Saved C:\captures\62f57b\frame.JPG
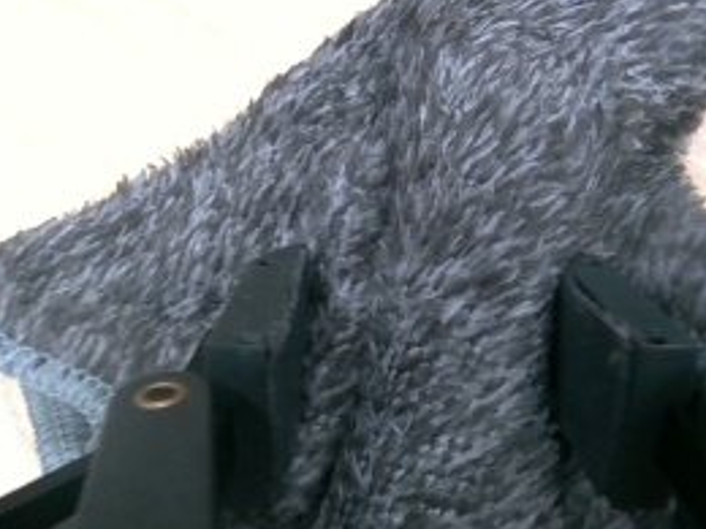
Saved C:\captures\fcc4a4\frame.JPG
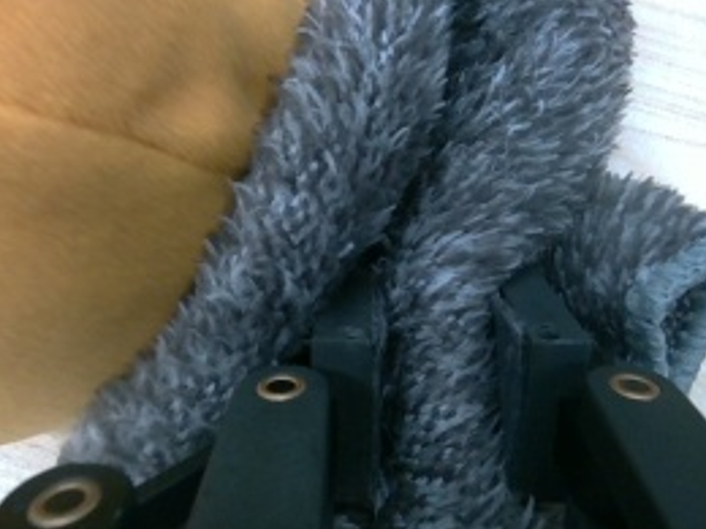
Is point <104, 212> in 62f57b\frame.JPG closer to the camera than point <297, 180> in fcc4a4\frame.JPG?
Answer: no
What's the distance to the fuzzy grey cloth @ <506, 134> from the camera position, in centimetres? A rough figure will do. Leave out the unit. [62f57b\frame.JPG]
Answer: 10
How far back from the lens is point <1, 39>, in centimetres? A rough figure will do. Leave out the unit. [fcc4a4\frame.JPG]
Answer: 7
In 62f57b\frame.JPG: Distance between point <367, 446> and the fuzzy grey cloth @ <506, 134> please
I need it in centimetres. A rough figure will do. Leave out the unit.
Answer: 6
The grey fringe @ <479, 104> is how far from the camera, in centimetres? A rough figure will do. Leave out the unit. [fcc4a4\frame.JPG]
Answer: 9
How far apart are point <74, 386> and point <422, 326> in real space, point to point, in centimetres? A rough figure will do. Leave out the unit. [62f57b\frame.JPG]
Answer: 5
